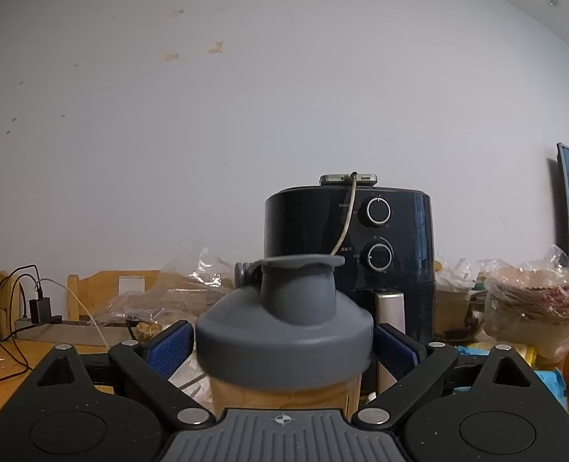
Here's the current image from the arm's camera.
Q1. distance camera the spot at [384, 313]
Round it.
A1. 12 in

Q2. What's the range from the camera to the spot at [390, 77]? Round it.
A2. 35 in

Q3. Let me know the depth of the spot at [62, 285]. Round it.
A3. 28 in

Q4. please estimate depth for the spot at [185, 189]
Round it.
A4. 31 in

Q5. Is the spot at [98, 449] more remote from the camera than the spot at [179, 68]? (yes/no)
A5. No

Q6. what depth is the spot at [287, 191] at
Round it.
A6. 16 in

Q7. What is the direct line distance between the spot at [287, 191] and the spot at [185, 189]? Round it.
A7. 19 in

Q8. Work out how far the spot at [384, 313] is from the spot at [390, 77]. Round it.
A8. 34 in

